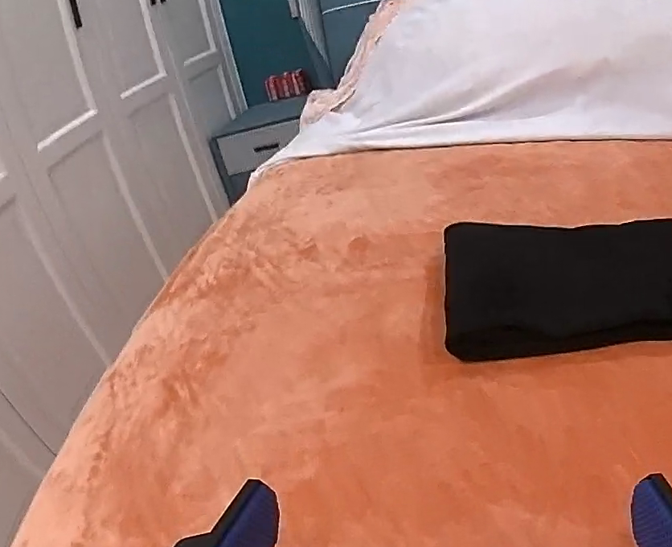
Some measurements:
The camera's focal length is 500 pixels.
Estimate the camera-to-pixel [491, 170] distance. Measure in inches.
Its depth is about 34.9 in.
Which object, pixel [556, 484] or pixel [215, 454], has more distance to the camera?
pixel [215, 454]
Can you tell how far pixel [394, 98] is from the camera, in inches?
Approximately 47.7 in.
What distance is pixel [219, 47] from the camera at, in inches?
Around 79.9 in.
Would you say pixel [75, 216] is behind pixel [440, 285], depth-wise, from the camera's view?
yes
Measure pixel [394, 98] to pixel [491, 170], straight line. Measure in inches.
That's roughly 17.2 in.
